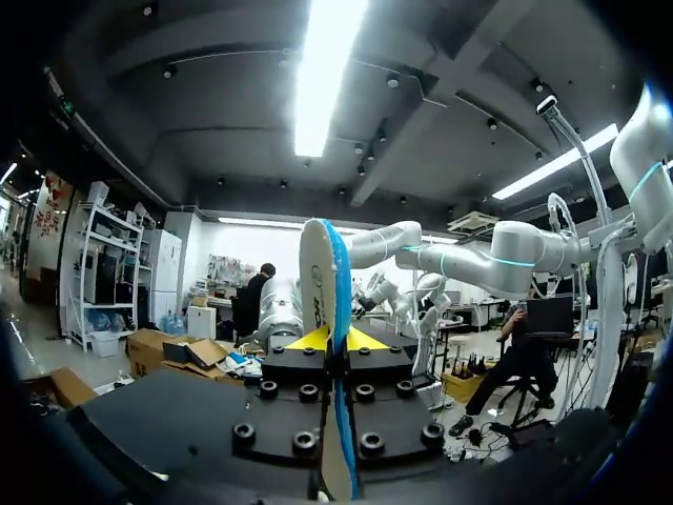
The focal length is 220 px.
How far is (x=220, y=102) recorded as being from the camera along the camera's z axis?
2.232m

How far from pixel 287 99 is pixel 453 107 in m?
2.205

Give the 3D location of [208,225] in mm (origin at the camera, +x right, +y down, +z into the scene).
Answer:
(-3068, -503, 4601)

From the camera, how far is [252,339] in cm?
142.5

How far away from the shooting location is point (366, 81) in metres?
2.052

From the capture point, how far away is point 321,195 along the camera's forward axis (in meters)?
4.721

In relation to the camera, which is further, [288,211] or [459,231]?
[459,231]

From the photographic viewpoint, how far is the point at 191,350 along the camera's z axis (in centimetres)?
106.0

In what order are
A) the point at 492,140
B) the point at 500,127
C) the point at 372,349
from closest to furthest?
the point at 372,349 → the point at 500,127 → the point at 492,140

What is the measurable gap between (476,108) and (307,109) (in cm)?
232.7

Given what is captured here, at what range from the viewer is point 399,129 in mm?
2423

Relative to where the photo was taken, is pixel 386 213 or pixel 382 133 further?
pixel 386 213

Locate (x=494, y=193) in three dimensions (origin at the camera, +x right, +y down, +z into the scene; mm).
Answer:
(2508, -867, 2861)

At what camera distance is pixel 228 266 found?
4.531 metres

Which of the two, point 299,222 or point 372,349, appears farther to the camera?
point 299,222

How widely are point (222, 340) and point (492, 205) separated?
6.493m

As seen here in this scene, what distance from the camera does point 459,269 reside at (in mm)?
496

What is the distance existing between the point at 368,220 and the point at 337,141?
2007mm

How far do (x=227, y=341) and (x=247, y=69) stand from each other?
4492 millimetres

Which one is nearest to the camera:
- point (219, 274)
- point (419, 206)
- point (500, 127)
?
point (500, 127)

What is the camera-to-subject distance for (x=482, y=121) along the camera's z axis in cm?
236.0

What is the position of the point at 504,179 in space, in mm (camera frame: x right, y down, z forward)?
(3516, -1437, 3604)

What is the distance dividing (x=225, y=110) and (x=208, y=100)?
32.1cm
